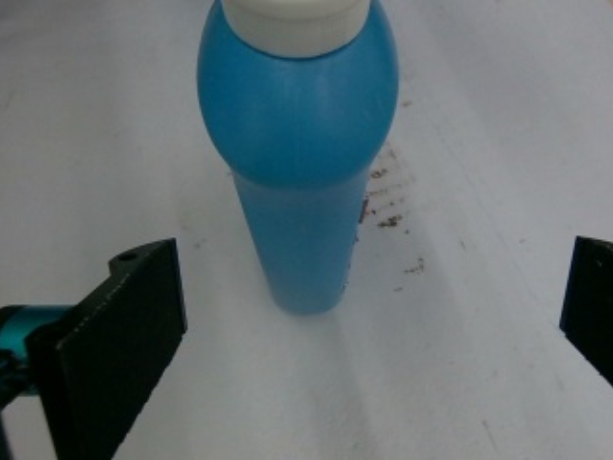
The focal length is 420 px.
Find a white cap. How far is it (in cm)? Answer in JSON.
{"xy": [290, 27], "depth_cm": 8.3}
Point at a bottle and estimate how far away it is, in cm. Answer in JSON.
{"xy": [297, 60], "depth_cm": 9.0}
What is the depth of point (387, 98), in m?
0.103
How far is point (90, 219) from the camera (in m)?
0.258
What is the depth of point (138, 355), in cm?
7.9
